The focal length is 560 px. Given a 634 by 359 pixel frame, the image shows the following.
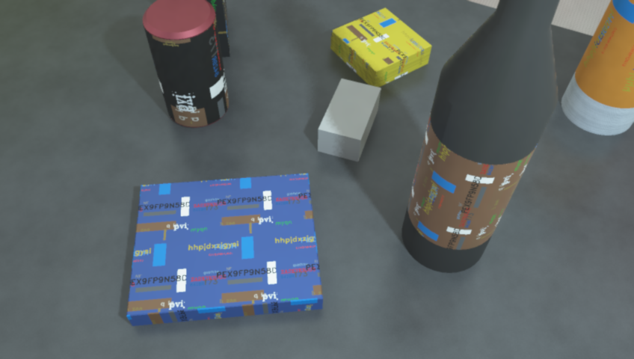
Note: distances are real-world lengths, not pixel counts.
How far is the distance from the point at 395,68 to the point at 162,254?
32.4 centimetres

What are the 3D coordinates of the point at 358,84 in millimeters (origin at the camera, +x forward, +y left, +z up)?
(585, -44, 100)

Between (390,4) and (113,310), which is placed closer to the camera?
(113,310)

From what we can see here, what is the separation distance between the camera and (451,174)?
391 mm

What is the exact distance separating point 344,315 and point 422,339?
66 millimetres

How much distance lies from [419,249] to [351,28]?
11.56 inches

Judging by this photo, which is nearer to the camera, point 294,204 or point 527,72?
point 527,72

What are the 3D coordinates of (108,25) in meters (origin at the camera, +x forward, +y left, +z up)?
(0.690, 0.259, 0.190)

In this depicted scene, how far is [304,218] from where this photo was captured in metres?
0.50

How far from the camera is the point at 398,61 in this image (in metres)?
0.62

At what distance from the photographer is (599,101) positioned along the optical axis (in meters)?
0.56

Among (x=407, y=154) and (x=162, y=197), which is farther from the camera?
(x=407, y=154)

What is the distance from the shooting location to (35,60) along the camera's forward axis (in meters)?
0.65

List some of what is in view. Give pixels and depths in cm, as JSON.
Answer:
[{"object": "can", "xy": [188, 60], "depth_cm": 51.3}, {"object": "box", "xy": [224, 250], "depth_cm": 47.5}, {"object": "block", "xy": [348, 120], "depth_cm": 55.3}]

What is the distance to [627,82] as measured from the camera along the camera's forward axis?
533mm

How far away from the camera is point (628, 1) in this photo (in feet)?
1.61

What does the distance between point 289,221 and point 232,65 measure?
0.795 ft

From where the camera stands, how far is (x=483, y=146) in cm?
35.8
